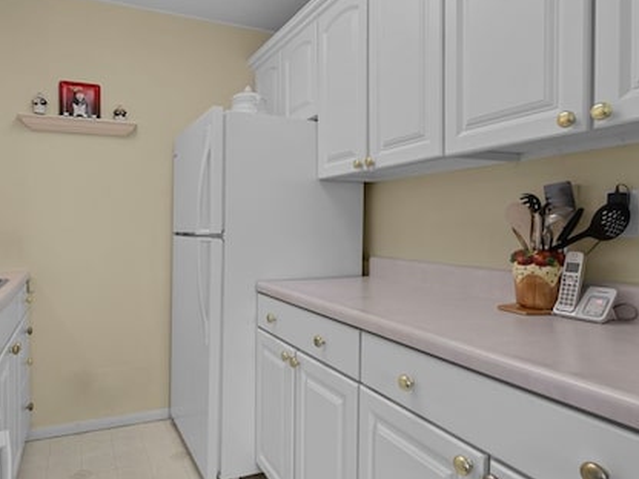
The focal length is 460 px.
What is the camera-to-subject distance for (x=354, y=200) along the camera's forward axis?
2224 mm

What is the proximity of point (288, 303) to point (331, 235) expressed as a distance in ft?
1.72

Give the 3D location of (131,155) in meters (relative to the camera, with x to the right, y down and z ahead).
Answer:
(-1.08, -0.48, 2.53)

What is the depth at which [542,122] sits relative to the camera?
4.04 ft

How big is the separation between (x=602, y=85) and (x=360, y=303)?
83 cm

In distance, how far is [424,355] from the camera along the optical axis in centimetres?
109

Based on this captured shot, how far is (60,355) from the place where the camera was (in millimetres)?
2364

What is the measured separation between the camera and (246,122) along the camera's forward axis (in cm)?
194

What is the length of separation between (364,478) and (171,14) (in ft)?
8.55

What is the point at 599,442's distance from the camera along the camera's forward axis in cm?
75

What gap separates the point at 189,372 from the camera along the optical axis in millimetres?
2193

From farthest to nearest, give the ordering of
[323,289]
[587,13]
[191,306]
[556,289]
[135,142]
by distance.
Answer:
[135,142], [191,306], [323,289], [556,289], [587,13]

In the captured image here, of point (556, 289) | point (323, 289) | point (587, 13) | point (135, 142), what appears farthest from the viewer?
point (135, 142)

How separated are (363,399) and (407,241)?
3.25 ft

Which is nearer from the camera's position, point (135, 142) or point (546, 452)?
point (546, 452)

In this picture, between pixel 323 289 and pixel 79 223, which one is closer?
pixel 323 289

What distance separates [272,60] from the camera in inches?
102

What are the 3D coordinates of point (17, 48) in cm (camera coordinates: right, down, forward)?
(-158, -100, 224)

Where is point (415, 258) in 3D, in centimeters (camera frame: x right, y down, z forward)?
(41, 8, 210)

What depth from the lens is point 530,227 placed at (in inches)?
60.4

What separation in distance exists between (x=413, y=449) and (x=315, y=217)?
1.18m

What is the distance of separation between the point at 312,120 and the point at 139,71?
3.77ft

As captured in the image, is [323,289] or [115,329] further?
[115,329]
